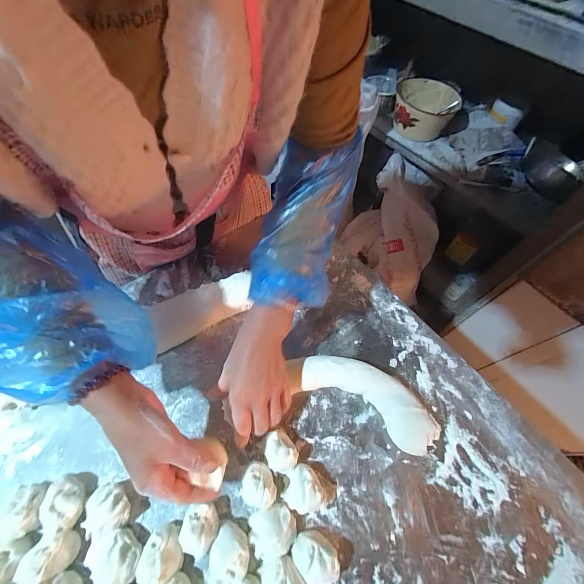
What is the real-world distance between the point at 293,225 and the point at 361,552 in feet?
1.315

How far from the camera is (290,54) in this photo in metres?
0.225

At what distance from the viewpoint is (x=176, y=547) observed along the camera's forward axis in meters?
0.329

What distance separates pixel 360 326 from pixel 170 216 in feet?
1.109

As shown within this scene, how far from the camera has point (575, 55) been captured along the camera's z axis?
0.587 meters

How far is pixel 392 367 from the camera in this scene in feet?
1.539

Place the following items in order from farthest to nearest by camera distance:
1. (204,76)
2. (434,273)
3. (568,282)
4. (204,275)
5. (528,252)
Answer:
(434,273) > (528,252) > (568,282) > (204,275) > (204,76)

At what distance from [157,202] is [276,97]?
0.512 feet

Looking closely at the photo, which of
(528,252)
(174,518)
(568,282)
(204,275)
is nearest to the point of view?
(174,518)

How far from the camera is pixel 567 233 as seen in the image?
0.681 m

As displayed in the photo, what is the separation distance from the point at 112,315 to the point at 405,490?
42.3 cm

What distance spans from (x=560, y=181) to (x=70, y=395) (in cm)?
117.2

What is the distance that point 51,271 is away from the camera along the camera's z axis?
0.274 meters

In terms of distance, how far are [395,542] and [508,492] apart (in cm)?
16.9

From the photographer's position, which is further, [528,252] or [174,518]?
[528,252]

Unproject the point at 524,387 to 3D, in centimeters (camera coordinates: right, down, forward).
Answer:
(74.2, 30.6, 93.7)

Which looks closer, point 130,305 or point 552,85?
point 130,305

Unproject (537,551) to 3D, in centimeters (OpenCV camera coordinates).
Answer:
(29.9, 31.6, 35.7)

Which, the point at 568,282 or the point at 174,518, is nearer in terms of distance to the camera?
the point at 174,518

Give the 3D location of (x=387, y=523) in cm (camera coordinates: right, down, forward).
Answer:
(12.0, 29.1, 36.8)

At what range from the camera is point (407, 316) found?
514mm

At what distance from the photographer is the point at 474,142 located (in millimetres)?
968

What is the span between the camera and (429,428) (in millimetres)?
400
